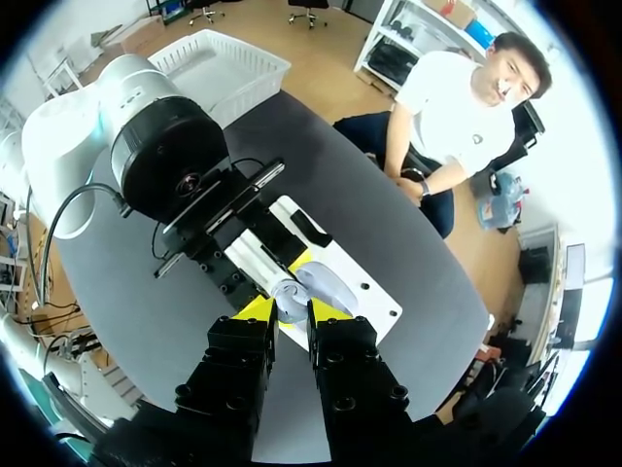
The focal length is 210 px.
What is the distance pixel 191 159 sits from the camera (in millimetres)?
96

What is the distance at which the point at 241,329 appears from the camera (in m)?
0.077

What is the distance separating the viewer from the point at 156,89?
0.387 ft

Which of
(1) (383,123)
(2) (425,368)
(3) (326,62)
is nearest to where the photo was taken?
(2) (425,368)

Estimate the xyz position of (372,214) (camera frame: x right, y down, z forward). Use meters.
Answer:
(0.130, -0.022, 0.353)

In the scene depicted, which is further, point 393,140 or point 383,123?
point 383,123

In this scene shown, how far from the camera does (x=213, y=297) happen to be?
286 mm

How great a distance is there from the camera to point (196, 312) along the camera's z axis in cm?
27.6

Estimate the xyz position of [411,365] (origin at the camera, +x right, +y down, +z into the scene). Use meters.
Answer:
(0.230, 0.286, 0.307)

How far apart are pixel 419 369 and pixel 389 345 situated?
0.125 meters

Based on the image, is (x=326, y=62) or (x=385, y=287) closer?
(x=385, y=287)

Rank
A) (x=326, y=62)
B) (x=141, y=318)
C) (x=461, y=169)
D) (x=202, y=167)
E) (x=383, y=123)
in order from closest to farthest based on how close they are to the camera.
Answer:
(x=202, y=167)
(x=141, y=318)
(x=461, y=169)
(x=383, y=123)
(x=326, y=62)

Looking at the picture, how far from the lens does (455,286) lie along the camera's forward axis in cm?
35.6

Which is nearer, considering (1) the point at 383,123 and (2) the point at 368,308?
(2) the point at 368,308

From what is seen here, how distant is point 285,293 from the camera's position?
0.386ft

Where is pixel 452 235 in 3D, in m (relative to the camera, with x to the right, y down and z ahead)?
(1.165, 0.068, 1.260)

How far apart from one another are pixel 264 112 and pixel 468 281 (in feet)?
1.994

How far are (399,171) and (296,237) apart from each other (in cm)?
62.9

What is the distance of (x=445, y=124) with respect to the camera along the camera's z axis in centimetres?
52.9

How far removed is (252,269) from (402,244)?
0.271 m

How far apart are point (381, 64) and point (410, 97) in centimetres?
122.4

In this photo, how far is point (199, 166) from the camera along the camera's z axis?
107 millimetres

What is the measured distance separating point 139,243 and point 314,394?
1.330ft
